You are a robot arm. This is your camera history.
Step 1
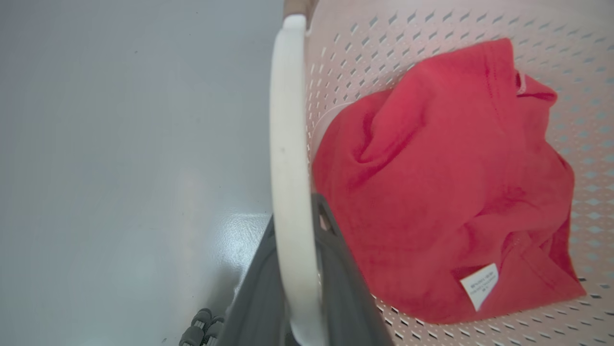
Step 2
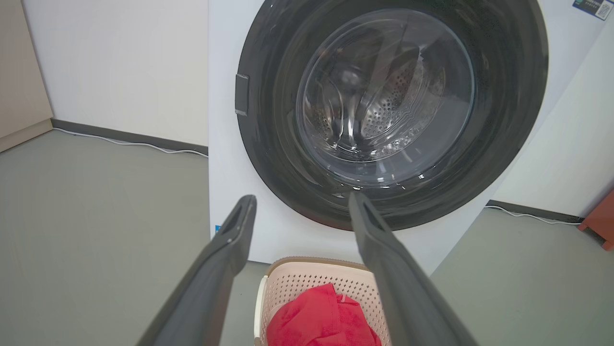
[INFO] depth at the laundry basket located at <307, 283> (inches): 19.9
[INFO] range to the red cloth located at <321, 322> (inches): 17.1
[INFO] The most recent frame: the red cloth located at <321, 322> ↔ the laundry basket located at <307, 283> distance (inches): 3.4
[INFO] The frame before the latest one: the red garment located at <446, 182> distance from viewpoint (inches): 5.3
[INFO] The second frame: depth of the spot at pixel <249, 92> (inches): 13.9
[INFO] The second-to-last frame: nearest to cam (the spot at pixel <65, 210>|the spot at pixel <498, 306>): spot at pixel <498, 306>
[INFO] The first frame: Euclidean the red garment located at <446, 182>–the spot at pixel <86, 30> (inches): 18.7
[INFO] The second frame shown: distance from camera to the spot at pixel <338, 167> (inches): 17.9
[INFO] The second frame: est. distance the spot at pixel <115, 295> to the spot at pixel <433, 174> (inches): 27.1
